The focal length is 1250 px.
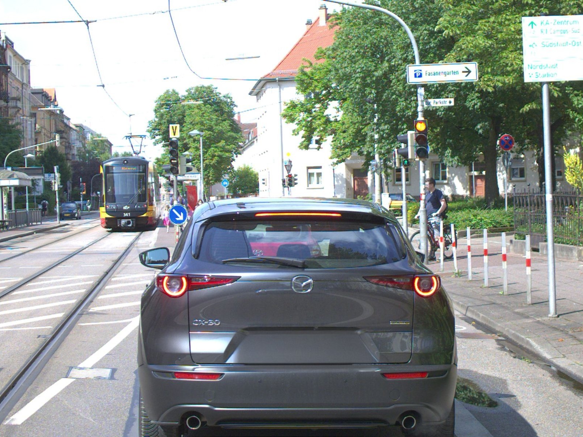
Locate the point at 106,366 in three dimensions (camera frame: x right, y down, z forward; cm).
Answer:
(-169, 135, 1141)

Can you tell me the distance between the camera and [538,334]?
44.3ft

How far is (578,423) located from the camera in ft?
28.9

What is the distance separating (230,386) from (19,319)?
9743mm

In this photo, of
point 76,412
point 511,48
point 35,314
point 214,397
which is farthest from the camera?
point 511,48

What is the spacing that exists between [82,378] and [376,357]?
4807mm

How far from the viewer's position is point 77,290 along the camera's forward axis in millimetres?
20185

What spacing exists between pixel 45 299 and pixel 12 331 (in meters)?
4.61

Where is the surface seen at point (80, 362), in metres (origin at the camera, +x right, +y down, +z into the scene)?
(-1.97, 1.34, 11.63)

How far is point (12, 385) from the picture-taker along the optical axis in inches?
398

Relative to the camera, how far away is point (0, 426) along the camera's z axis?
27.5 ft

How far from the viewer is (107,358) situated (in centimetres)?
1189

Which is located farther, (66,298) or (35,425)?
(66,298)

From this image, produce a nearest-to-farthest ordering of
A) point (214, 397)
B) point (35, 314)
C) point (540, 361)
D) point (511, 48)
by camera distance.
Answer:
point (214, 397) < point (540, 361) < point (35, 314) < point (511, 48)

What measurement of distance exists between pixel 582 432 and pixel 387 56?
1589 inches

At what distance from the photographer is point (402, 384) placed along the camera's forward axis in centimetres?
649

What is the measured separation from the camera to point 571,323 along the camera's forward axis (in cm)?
1426

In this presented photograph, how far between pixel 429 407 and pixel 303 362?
69 centimetres

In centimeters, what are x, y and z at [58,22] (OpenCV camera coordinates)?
(-548, -458, 2928)

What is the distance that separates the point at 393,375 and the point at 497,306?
10383 millimetres

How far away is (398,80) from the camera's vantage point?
46743 millimetres

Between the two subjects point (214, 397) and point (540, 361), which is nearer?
point (214, 397)

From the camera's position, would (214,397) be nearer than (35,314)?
Yes
